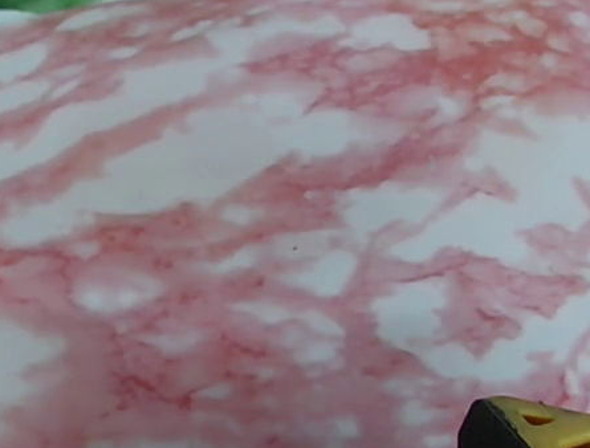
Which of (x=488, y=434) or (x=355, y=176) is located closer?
(x=488, y=434)

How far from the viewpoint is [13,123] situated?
0.942 feet

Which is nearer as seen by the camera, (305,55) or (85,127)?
(85,127)

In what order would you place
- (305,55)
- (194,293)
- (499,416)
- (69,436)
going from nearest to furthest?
(499,416) → (69,436) → (194,293) → (305,55)

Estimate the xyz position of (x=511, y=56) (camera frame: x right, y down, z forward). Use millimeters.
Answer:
(126, -91, 293)

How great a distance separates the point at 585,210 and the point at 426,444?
4.94 inches

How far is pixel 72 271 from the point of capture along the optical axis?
8.69 inches

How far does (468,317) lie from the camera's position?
0.197m

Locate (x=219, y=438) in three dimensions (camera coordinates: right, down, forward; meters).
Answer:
(-0.023, 0.071, 0.174)

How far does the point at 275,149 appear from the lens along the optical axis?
10.16 inches

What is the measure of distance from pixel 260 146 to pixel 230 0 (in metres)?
0.145

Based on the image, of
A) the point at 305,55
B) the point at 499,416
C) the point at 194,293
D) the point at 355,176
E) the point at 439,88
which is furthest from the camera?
the point at 305,55

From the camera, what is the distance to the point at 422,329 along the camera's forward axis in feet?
0.643

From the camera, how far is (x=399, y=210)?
231mm

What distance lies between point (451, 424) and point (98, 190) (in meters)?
0.182

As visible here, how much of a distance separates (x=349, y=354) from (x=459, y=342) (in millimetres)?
40

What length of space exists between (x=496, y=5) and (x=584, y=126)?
0.118 metres

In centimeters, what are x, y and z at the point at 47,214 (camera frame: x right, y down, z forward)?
(-11.4, -0.3, 24.2)

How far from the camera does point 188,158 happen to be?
25.9cm

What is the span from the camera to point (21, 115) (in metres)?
0.291

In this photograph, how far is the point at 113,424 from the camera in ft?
0.584

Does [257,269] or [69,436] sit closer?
[69,436]

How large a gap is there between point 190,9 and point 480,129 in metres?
0.205
